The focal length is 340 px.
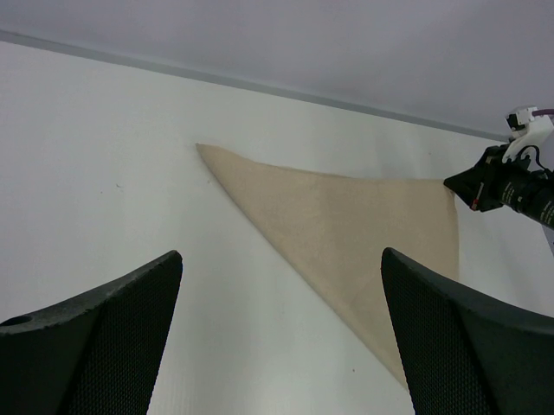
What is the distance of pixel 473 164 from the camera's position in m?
0.791

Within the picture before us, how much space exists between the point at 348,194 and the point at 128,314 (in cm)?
55.3

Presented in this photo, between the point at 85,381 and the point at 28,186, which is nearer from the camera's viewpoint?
the point at 85,381

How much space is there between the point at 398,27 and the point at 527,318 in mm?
611

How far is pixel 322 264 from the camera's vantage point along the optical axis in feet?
1.790

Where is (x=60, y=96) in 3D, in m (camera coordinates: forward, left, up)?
(0.503, 0.332, 0.170)

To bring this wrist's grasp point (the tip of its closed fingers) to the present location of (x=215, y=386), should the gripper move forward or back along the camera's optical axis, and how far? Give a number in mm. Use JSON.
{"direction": "forward", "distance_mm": 278}

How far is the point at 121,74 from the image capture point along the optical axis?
55.5cm

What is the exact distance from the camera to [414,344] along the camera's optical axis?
111mm

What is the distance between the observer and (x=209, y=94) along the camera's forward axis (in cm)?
60.4

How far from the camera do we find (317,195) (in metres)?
0.596

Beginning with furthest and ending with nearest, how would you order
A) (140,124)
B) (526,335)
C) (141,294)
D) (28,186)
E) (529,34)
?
(529,34), (140,124), (28,186), (141,294), (526,335)

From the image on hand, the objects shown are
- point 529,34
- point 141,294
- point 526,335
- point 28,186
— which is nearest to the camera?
point 526,335

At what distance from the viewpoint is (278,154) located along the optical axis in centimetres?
60.4

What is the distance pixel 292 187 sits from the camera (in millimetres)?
584

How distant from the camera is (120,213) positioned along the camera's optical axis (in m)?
0.468

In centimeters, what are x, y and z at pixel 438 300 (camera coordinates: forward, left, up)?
(9.3, -4.3, -2.5)

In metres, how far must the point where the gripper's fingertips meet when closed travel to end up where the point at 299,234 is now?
0.405

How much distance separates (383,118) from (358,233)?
0.296 m

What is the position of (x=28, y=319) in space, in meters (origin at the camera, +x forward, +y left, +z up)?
(0.074, 0.055, -0.024)

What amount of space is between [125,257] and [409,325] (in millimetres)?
419

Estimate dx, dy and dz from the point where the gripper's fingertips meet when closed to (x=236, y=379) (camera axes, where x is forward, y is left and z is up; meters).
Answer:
(0.290, 0.057, -0.201)

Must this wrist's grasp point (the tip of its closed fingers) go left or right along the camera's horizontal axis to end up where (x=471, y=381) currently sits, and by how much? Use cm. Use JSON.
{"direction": "right", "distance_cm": 4.5}

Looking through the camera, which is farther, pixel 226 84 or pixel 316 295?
pixel 226 84

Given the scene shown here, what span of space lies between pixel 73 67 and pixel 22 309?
370 mm

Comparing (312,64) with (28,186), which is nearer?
(28,186)

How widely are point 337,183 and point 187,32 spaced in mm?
356
